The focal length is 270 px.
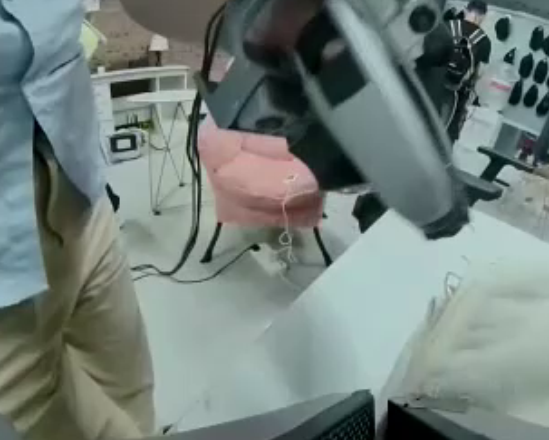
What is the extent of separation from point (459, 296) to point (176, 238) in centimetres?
156.1

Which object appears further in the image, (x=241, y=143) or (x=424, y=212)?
(x=241, y=143)

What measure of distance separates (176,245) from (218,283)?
387 millimetres

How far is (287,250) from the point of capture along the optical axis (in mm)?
1405

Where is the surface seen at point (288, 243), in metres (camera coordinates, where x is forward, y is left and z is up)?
(1.451, -0.071, -0.121)

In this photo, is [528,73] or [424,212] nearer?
[424,212]

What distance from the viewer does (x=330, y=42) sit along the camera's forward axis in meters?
0.106

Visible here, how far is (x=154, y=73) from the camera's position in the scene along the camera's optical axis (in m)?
3.080

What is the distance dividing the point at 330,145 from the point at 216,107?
0.240ft

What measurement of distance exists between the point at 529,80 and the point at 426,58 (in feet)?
8.055

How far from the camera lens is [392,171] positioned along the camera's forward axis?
9.4cm

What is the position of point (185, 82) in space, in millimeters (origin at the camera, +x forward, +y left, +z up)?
(3209, 1077, 1555)

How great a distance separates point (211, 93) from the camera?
6.75 inches

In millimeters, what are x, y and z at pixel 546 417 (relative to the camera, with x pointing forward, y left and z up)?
(78, -145, -114)

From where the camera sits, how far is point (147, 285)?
1298 mm

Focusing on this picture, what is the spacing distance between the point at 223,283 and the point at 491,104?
2.706 metres

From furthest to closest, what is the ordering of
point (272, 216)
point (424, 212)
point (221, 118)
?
point (272, 216) > point (221, 118) > point (424, 212)

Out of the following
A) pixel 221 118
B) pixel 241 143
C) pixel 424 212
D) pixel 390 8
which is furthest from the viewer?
pixel 241 143

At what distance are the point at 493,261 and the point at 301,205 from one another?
0.951 meters

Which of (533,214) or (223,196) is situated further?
(533,214)

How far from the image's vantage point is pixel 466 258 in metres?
0.214

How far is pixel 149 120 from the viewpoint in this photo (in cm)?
357.2

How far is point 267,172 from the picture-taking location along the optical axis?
4.146 feet
